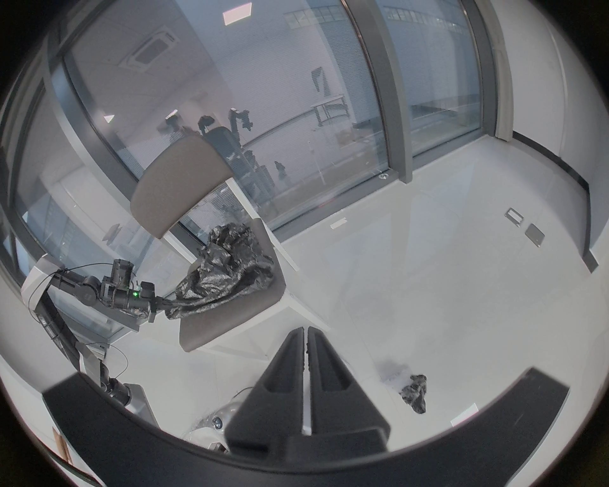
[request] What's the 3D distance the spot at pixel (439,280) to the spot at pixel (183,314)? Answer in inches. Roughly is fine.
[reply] 37 in
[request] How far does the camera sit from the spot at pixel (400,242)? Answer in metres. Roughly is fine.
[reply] 0.77 m
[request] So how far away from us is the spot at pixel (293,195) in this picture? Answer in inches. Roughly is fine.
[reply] 41 in
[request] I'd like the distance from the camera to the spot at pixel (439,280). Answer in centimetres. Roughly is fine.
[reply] 58 cm
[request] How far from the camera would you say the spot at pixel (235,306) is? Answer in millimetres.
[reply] 359 mm
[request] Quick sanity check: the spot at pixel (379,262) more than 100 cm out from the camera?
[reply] no
